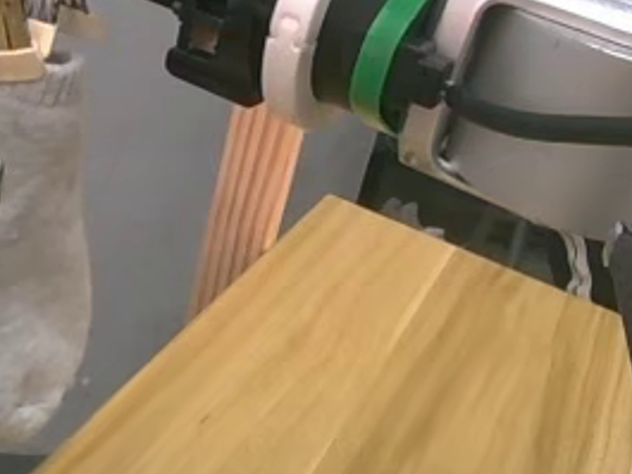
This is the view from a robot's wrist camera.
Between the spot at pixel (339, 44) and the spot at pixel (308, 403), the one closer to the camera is the spot at pixel (339, 44).
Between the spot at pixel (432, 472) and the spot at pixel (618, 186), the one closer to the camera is the spot at pixel (618, 186).
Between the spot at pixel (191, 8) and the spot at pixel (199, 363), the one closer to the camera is the spot at pixel (191, 8).
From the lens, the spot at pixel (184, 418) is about 498 millimeters away.
